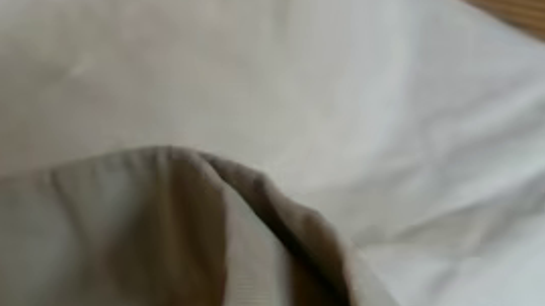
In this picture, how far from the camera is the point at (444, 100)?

Approximately 24.9 cm.

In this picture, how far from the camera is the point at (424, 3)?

Approximately 25.0 cm.

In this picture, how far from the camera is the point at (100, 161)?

Approximately 19.6 cm.

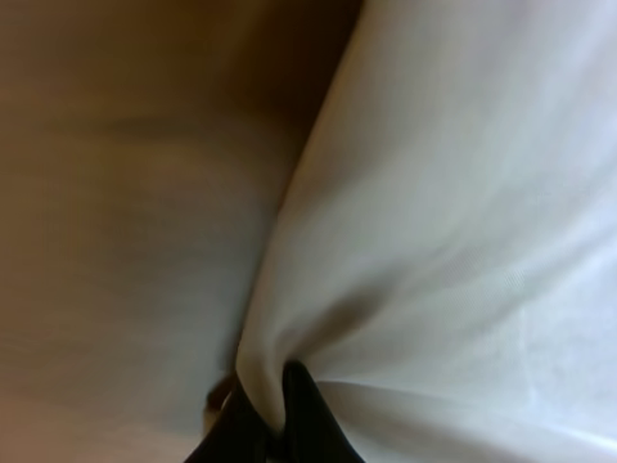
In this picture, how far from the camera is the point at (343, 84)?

Approximately 10.4 cm.

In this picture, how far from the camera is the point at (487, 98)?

Approximately 10.2 cm.

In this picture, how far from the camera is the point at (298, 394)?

Approximately 7.5 cm.

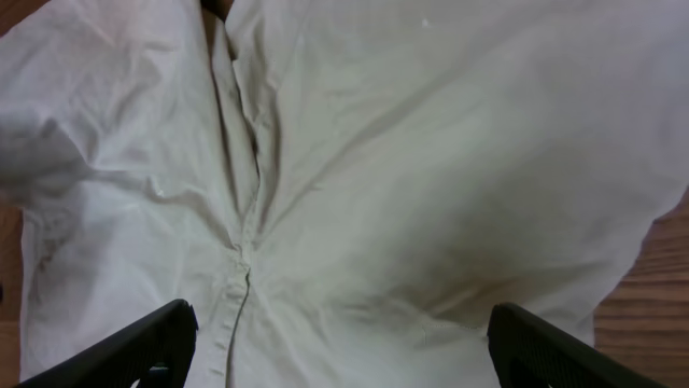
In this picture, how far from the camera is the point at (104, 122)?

Approximately 33.4 cm.

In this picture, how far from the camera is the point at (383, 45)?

Approximately 23.8 cm.

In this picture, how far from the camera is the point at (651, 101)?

Approximately 19.0 cm.

